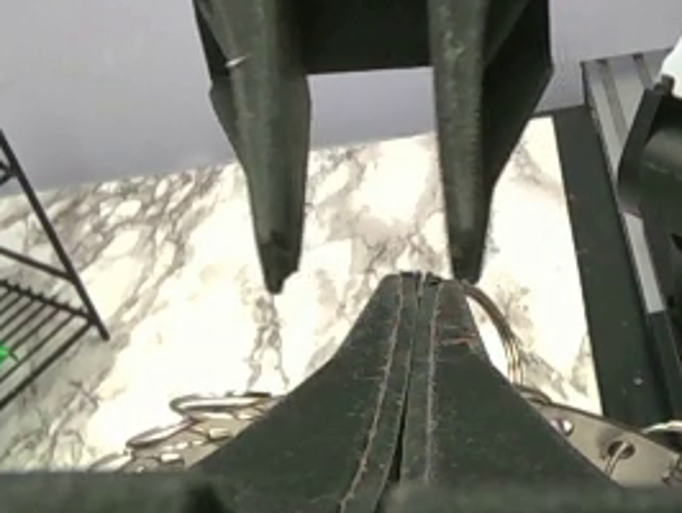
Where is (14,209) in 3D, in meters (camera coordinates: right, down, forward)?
(-0.263, -0.040, 0.853)

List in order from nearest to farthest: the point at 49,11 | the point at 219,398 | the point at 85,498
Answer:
1. the point at 85,498
2. the point at 219,398
3. the point at 49,11

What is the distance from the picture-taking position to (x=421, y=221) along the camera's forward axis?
0.711 m

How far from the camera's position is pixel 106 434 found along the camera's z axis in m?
0.626

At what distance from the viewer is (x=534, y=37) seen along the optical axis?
224 millimetres

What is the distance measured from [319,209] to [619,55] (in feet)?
0.930

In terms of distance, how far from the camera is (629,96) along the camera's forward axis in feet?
2.522

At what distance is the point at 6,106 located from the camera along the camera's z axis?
2.858 ft

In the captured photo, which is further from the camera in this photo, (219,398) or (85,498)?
(219,398)

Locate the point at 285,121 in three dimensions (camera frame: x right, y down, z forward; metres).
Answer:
(-0.010, -0.024, 0.181)

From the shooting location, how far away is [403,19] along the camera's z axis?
22.6cm

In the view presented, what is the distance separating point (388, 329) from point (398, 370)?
0.045 ft

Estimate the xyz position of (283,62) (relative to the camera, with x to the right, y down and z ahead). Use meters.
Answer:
(-0.010, -0.035, 0.183)

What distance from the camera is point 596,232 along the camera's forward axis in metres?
0.661

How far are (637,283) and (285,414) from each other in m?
0.553

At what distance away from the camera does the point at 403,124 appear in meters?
0.842

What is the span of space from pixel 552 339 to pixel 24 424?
32.6 centimetres

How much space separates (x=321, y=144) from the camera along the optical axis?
858 millimetres

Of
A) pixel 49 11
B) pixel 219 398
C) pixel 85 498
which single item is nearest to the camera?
pixel 85 498

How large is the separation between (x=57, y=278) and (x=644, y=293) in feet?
1.365

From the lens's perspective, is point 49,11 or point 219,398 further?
point 49,11

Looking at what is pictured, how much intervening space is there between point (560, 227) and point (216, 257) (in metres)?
0.245
